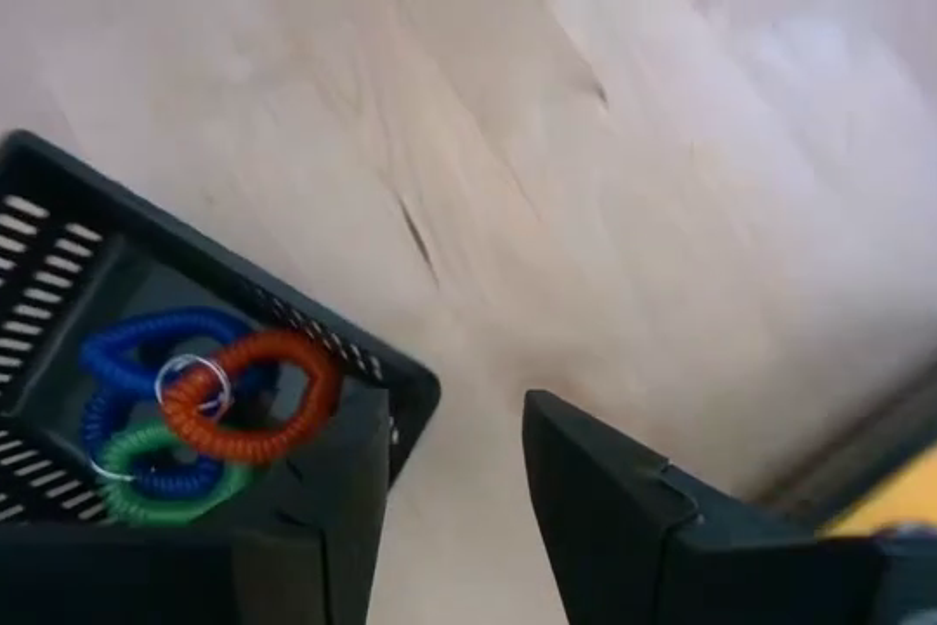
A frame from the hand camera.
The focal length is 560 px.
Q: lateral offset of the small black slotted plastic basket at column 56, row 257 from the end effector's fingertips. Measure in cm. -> left 13.9 cm
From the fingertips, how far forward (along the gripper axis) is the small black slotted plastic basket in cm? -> roughly 10.4 cm
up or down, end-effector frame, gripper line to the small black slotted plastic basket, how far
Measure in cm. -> up 0.6 cm
